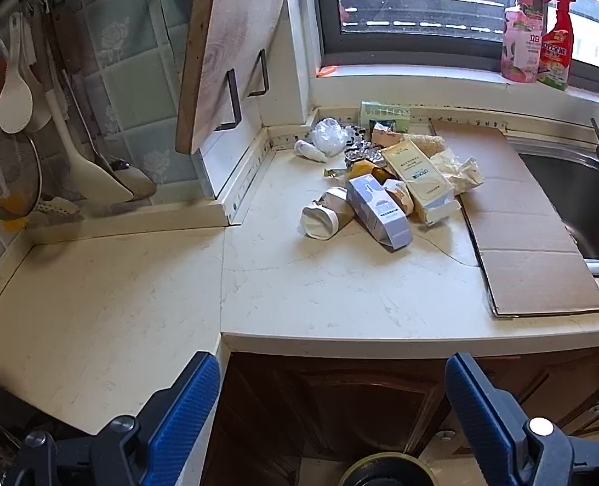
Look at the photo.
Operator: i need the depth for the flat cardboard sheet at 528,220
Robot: approx. 40.3 cm
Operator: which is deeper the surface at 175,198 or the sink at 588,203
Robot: the sink at 588,203
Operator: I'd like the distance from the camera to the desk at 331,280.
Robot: approx. 38.9 cm
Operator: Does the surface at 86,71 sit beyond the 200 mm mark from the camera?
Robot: yes
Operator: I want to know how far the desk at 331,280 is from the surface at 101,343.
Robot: approx. 30.5 cm
